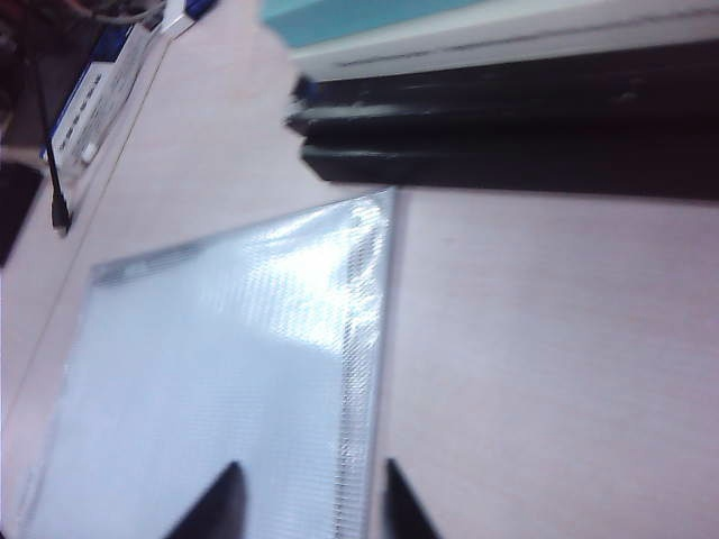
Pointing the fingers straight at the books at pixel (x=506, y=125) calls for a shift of 6.4 cm to the right and 2.1 cm up.
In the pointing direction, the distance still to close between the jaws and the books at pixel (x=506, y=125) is 15.3 cm.
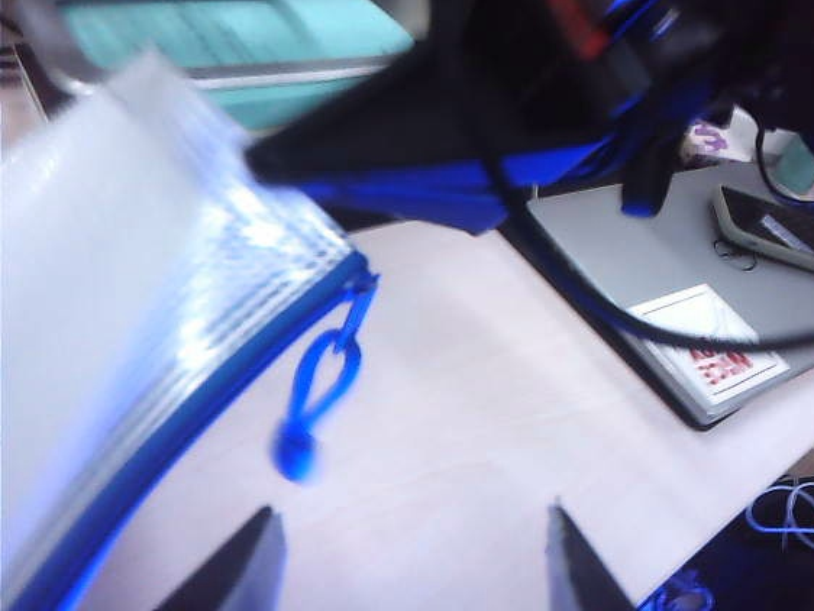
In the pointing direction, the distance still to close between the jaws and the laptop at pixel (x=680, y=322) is 35.1 cm.
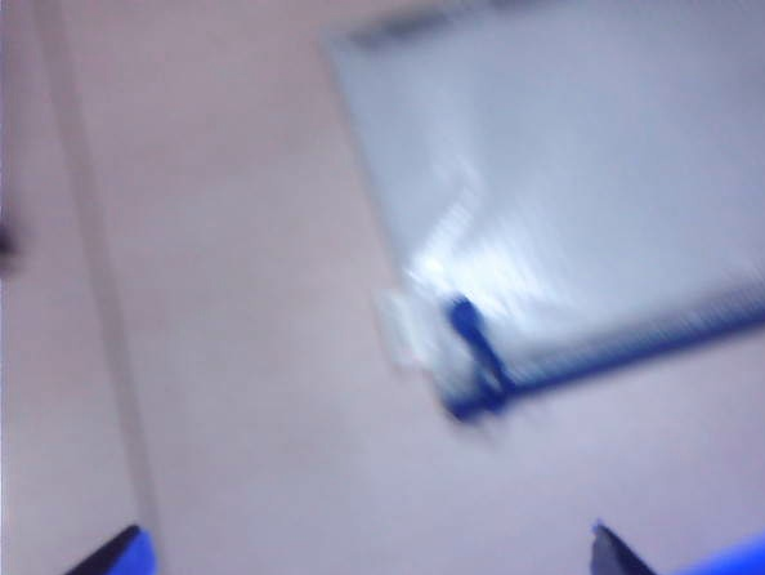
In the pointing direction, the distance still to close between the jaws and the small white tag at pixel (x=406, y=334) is 18.3 cm.
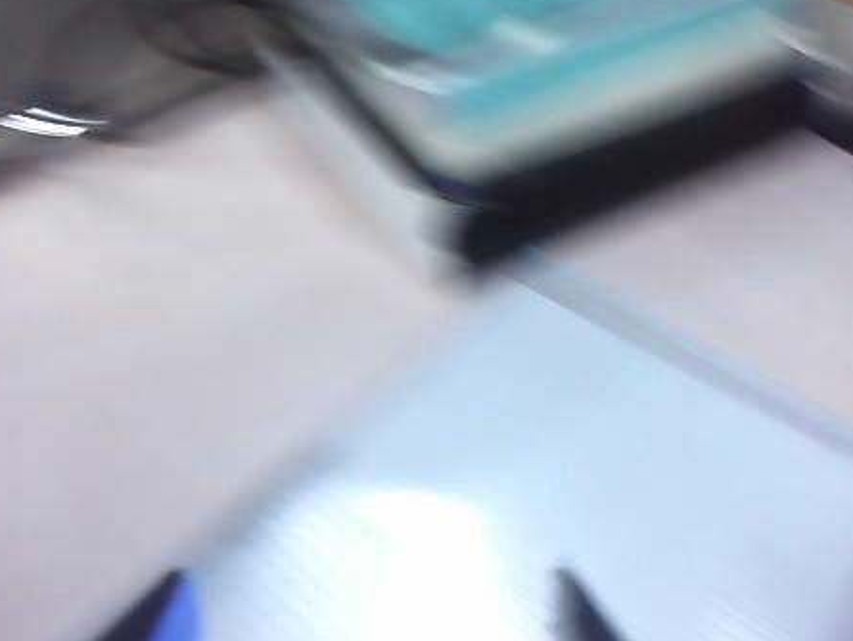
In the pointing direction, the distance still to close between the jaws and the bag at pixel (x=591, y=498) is 21.2 cm.
